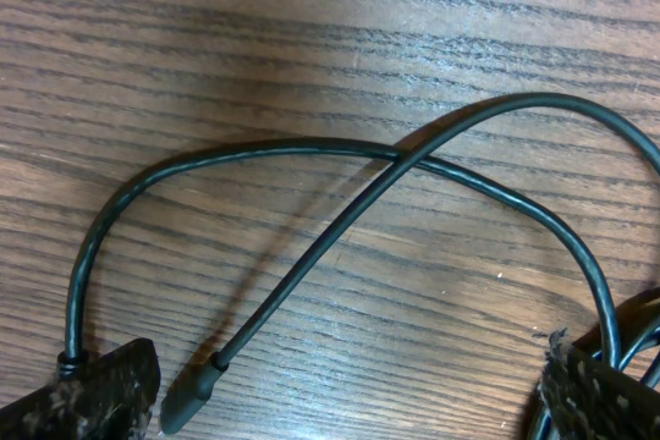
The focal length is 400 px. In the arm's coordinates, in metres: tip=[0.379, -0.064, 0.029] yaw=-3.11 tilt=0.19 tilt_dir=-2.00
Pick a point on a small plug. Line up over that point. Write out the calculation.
Small plug: at (188, 395)
Going straight down, the gripper lands at: (342, 294)
Gap right in the image ≈ -0.048 m
Gap up in the image ≈ -0.028 m
Image right, in the arm's axes = (cos(yaw), sin(yaw)) = (cos(-3.11), sin(-3.11)) = (-1.000, -0.032)
Image up, in the arm's axes = (-sin(yaw), cos(yaw)) = (0.032, -1.000)
Move = gap right × image right + gap up × image up = -0.048 × (-1.000, -0.032) + (-0.028) × (0.032, -1.000) = (0.047, 0.030) m
Target = tip + move = (0.379, -0.064) + (0.047, 0.030) = (0.426, -0.034) m
Distance to move = √(0.047² + 0.030²) = 0.056 m
Already lined up (within 0.02 m)? 0.056 ≥ 0.02, so no
